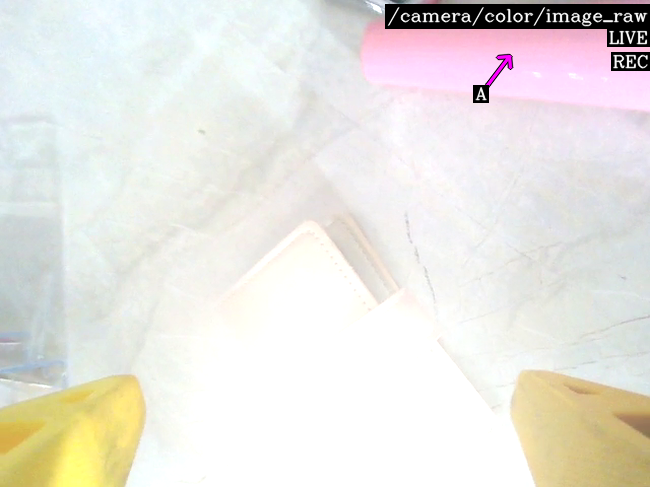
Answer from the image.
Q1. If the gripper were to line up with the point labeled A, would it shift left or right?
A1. right

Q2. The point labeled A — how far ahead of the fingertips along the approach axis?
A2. 66 millimetres

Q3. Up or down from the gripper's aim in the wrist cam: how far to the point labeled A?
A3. up: 71 millimetres

